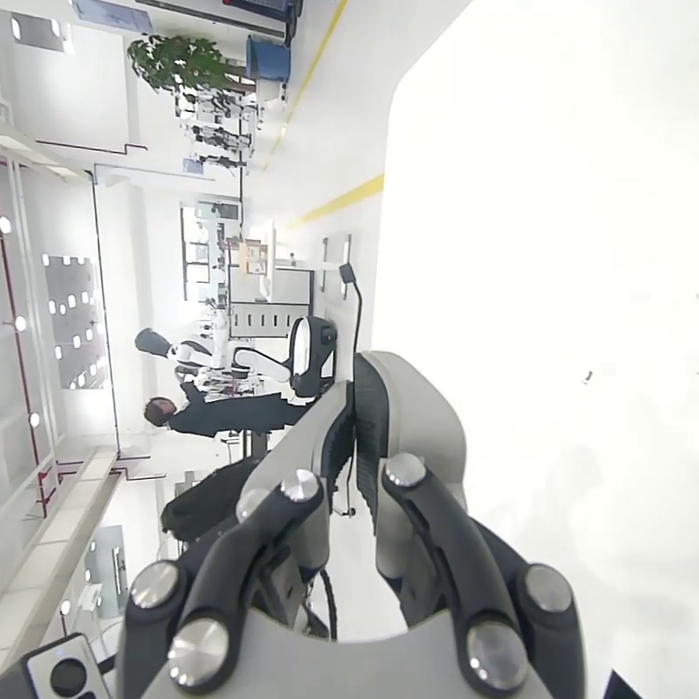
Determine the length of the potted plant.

1.04 meters.

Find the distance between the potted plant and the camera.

4.28 meters.

